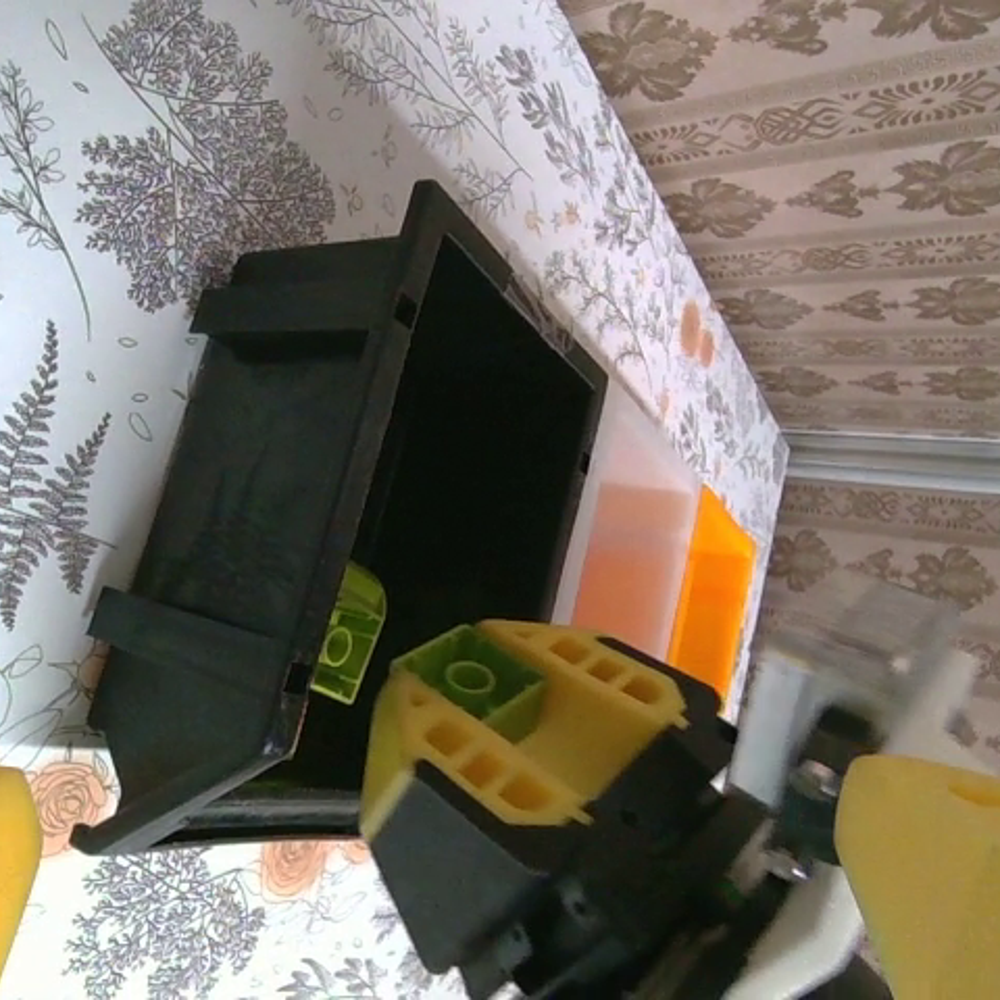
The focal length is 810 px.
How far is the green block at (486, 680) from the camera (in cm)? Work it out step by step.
Actual span ≈ 3.6 cm
Edges: (428, 643), (539, 713)
Span in the image = √((539 - 428)² + (713 - 643)²) = 131 px
Distance = focal length × actual span / span in the image = 810 × 3.6 / 131 = 22.3 cm
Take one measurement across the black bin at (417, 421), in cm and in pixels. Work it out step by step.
Actual span ≈ 18.3 cm
Edges: (245, 839), (457, 209)
Span in the image = √((457 - 245)² + (839 - 209)²) = 665 px
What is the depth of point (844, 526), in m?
0.841
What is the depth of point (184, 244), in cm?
23.5
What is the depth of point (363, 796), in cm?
20.1
